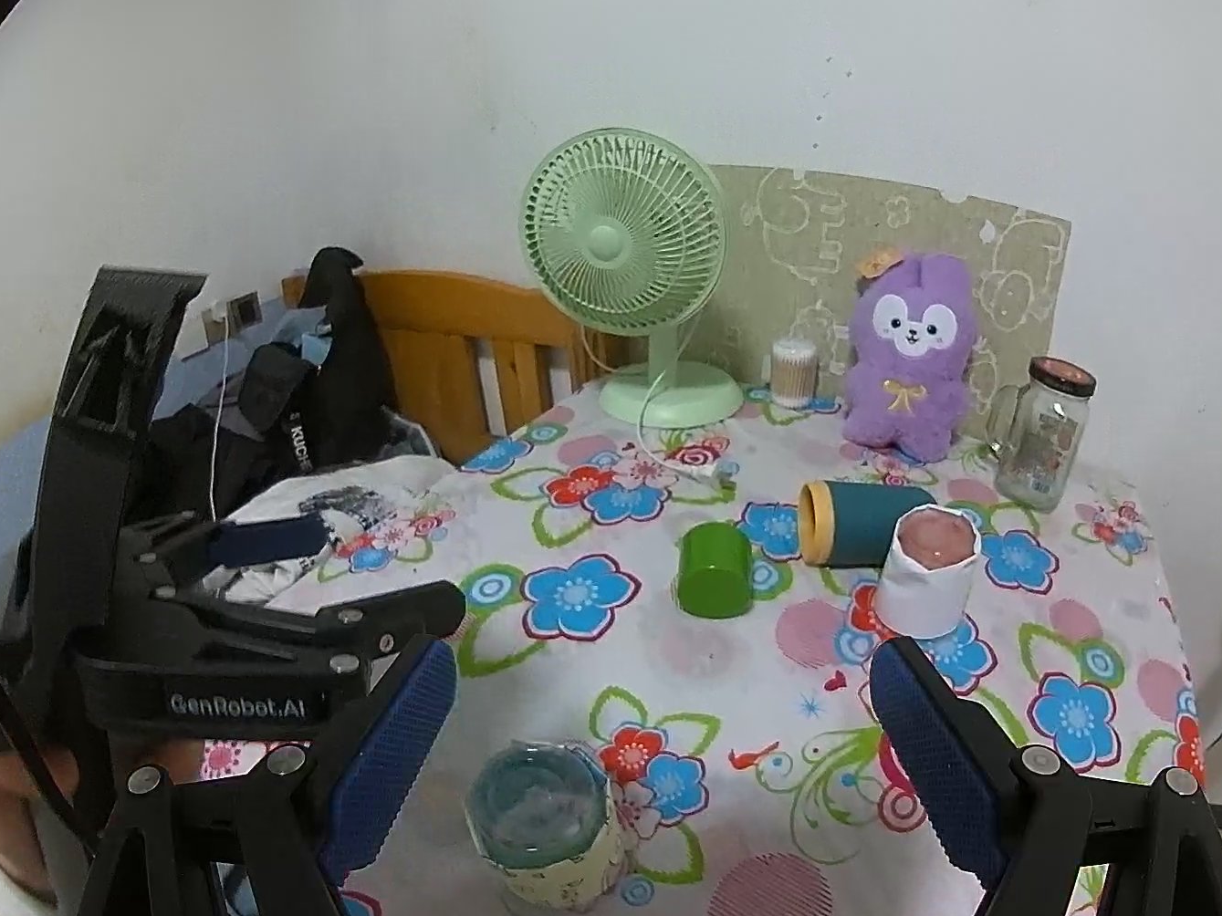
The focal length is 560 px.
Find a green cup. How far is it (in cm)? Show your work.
Position in the image: (713, 584)
Opposite edges: (714, 522), (714, 618)
Apparent span = 618 - 522 = 96 px
Real span ≈ 6.7 cm
Distance from the camera = focal length × real span / apparent span = 560 × 6.7 / 96 = 39.1 cm
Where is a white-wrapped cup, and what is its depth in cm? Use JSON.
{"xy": [921, 600], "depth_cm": 34.0}
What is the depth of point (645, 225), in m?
0.480
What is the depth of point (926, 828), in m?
0.239
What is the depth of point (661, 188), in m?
0.458
